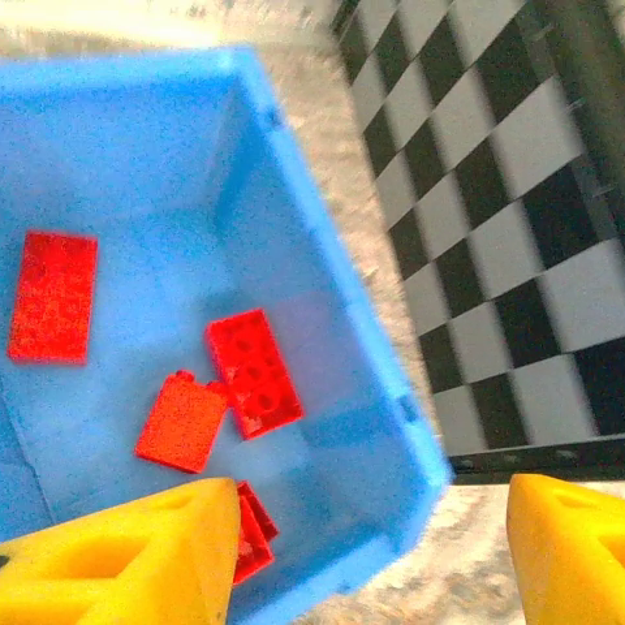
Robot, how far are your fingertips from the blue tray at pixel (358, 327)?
12 cm.
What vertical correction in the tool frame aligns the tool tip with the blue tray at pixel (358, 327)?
Down 2 cm.
